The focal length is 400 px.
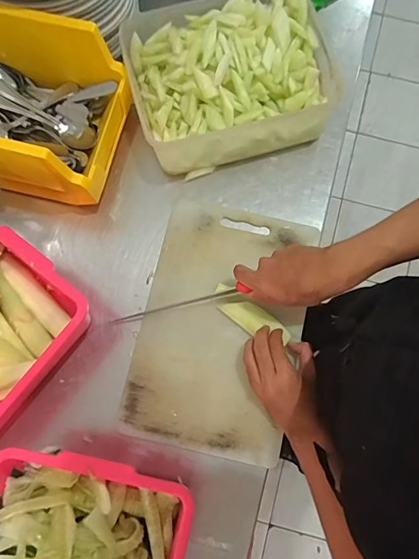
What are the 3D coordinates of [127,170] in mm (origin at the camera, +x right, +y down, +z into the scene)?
(-129, -172, 650)

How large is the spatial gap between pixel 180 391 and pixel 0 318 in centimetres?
27.1

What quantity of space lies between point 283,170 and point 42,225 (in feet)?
1.298

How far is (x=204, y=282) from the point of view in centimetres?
58.3

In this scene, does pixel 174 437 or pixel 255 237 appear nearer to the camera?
pixel 174 437

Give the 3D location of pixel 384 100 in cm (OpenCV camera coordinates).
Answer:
(75.0, -75.9, 168.2)

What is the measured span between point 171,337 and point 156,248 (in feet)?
0.447

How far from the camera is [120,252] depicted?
606 mm

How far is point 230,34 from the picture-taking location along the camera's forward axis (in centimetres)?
58.7

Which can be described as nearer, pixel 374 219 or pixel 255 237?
pixel 255 237

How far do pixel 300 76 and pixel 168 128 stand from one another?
0.704 feet

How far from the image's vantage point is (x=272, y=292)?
19.16 inches

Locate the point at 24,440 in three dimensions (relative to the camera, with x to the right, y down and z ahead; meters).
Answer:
(-0.248, 0.220, 0.541)

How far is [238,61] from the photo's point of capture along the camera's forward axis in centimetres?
58.6

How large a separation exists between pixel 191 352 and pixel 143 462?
0.164 m

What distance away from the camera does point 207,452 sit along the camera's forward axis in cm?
52.5

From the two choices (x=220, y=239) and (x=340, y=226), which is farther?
(x=340, y=226)

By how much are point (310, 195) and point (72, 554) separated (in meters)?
0.568

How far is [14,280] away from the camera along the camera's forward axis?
1.904ft

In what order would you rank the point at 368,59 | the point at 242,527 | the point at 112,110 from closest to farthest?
the point at 242,527 < the point at 112,110 < the point at 368,59

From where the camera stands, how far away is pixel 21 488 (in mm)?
473

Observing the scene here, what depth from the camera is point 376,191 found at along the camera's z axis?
1.583 m

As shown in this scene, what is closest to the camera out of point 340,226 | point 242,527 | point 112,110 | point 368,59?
point 242,527
